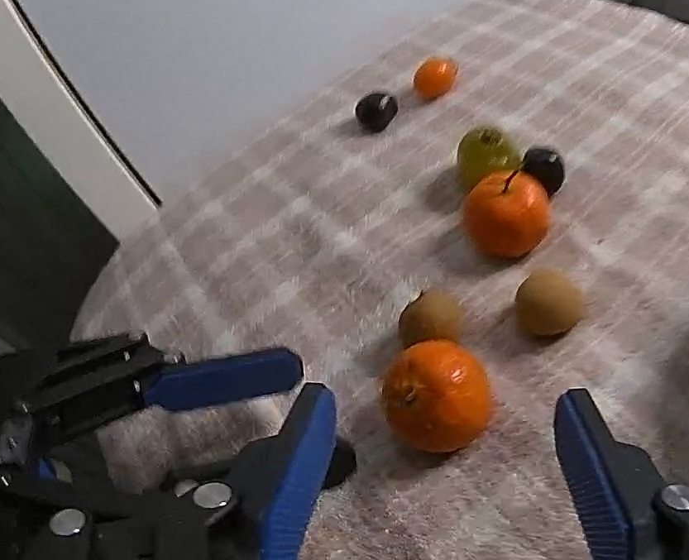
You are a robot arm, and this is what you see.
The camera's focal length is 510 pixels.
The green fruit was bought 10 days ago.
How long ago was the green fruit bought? The green fruit was bought 10 days ago.
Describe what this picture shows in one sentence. A robot gripper with blue-padded fingers reaches over a checked cloth scattered with orange, green, brown and dark round fruits.
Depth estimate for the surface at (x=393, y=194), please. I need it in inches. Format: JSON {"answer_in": 10.3}
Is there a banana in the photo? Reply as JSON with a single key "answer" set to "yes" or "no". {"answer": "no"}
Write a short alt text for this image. Small round fruits on a plaid tablecloth in front of a robot gripper.
